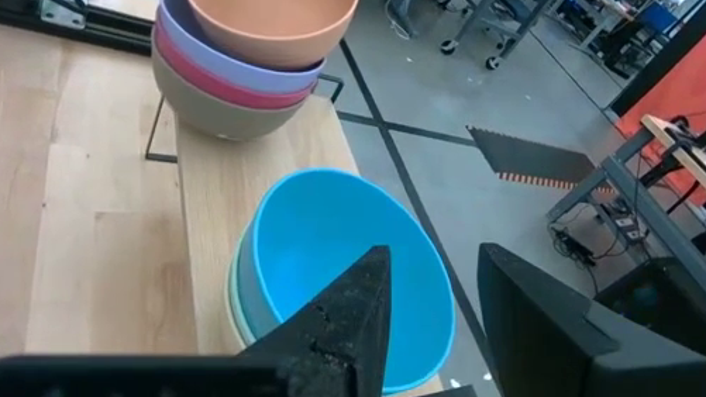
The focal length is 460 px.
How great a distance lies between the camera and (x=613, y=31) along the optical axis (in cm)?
572.5

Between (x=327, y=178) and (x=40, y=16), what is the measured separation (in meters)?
0.573

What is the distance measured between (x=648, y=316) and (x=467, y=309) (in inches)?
34.09

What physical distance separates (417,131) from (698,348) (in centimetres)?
173.6

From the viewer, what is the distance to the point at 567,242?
8.629 ft

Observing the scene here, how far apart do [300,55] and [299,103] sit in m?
0.051

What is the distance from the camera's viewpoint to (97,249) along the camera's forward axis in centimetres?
49.5

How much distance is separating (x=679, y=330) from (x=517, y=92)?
2.596m

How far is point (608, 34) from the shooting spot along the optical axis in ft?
19.050

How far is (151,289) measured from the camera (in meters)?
0.493

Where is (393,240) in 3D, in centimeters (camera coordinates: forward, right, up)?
(33.2, 3.0, -3.0)

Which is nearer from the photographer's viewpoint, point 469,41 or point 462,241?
point 462,241

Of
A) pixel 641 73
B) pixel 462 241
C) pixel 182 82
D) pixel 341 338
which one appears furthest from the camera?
pixel 641 73

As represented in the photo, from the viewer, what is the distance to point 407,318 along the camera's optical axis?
309 mm

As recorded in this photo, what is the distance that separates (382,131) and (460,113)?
0.880 m

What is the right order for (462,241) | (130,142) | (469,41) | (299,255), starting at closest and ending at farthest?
(299,255) < (130,142) < (462,241) < (469,41)

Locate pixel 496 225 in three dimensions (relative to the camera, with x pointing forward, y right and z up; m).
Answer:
(2.445, 0.786, -0.150)

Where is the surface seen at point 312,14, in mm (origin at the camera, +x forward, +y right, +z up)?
(450, -40, 182)

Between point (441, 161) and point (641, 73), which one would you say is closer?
point (441, 161)

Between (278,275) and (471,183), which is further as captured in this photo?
(471,183)

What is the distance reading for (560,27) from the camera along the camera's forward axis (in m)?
6.315

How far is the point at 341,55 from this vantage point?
294.1cm

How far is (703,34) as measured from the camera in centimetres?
420.8
